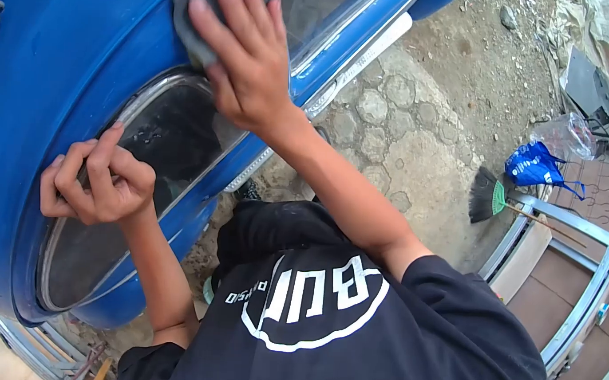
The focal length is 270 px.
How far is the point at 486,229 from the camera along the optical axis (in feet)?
5.196

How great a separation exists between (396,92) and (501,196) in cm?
99.5

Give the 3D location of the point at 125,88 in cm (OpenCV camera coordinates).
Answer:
(-13.0, -7.5, 15.7)

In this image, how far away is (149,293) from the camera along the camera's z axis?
0.986ft

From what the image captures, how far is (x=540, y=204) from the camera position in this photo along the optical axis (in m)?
1.316

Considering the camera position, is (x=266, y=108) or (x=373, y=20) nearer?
(x=266, y=108)

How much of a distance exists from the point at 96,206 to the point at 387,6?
0.677 metres

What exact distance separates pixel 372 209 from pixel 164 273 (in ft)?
0.874

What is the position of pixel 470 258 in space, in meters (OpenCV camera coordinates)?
(1.180, 0.482, 1.622)

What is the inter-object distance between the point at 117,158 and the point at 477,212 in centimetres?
192.4

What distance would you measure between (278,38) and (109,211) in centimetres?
20.7

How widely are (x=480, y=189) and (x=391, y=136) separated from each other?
0.763 meters

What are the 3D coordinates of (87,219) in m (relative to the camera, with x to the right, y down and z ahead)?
(-0.175, 0.025, 0.169)

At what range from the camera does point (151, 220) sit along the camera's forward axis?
0.845ft

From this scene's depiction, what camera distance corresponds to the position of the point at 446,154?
1.508 metres

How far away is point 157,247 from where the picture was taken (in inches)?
10.59

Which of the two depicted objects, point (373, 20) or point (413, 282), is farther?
point (373, 20)

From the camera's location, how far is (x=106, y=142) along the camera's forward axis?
16.1cm

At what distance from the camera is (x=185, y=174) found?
1.401 feet

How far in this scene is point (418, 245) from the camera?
32.3cm
